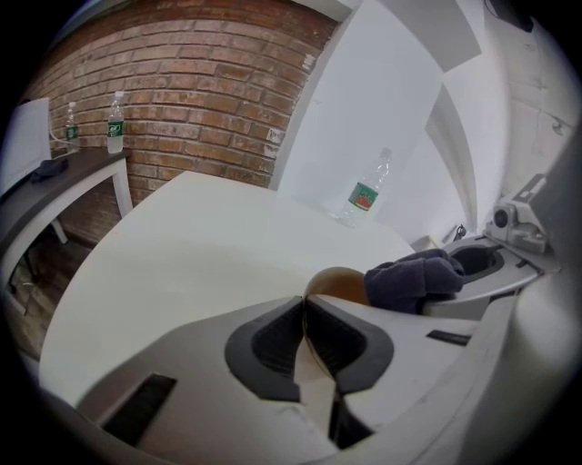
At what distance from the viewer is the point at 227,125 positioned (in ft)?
1.213

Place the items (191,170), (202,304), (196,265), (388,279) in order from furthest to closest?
(191,170)
(196,265)
(202,304)
(388,279)

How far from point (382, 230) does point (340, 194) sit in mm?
232

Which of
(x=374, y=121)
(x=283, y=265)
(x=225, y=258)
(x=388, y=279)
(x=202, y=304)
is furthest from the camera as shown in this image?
(x=374, y=121)

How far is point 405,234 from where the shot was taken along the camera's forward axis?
37.69 inches

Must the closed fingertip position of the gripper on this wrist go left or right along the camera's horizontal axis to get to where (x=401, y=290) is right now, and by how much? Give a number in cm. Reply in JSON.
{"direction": "right", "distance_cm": 5.5}

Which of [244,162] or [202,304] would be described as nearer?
[202,304]

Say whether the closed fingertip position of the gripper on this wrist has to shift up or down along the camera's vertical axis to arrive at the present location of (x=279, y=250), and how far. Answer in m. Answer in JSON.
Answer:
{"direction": "up", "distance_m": 0.022}

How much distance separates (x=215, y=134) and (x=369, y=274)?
571 millimetres

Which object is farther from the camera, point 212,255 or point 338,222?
point 338,222

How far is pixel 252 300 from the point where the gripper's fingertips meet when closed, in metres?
0.060

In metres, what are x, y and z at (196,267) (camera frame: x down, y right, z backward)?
(0.042, -0.109, -0.126)

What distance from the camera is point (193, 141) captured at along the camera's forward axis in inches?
14.25

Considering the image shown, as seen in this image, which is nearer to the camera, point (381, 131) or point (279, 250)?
point (279, 250)

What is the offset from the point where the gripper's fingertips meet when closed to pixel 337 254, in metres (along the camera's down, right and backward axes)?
(-0.005, 0.066, -0.138)

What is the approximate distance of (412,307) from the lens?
6.8 centimetres

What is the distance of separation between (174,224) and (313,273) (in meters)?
0.208

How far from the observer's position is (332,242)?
27.3 cm

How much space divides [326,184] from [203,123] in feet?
1.540

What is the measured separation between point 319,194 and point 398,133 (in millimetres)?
340

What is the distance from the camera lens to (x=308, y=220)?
31.1cm

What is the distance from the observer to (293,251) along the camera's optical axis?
210 millimetres

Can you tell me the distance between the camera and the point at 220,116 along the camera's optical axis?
1.126 ft

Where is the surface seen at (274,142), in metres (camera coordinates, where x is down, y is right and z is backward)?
(-0.319, -0.087, -0.446)

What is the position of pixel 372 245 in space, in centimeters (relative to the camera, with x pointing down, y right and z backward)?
(4.4, 19.9, -33.8)

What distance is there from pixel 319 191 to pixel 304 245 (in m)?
0.228

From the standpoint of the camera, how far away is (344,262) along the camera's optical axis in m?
0.237
